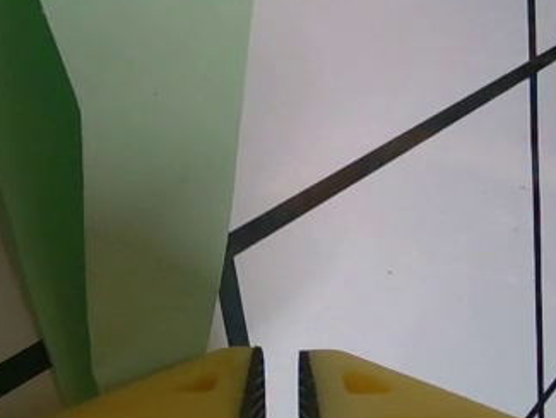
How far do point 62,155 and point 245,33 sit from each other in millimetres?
31

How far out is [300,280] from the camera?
11.5cm

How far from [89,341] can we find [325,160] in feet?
0.157

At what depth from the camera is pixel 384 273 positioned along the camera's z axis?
132 mm

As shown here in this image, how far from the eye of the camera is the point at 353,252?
123 mm

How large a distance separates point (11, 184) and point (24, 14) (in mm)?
19

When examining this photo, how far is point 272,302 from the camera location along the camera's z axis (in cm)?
11.1

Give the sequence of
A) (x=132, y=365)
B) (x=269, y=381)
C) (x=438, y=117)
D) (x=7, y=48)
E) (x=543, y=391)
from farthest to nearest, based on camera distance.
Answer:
(x=543, y=391) → (x=438, y=117) → (x=269, y=381) → (x=132, y=365) → (x=7, y=48)

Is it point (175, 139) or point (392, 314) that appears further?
point (392, 314)

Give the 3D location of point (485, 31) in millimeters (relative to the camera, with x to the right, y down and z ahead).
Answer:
(44, -38, 141)

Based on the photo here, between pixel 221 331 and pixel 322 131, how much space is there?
3.5 cm

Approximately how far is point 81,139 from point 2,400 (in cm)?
3.2

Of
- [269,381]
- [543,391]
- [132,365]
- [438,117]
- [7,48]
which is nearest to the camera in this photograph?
[7,48]

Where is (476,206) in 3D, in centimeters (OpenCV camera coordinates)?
(4.4, -0.1, 15.3)

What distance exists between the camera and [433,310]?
0.487 feet

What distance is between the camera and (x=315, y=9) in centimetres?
10.4

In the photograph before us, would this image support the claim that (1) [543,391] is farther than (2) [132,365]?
Yes

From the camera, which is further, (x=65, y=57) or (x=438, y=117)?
(x=438, y=117)

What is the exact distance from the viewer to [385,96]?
0.398 ft

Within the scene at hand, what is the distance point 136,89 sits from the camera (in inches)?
3.21

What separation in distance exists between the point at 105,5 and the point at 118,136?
16 millimetres

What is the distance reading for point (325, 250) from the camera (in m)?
0.118

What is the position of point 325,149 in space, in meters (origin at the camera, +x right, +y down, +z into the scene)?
(0.008, -0.010, 0.112)
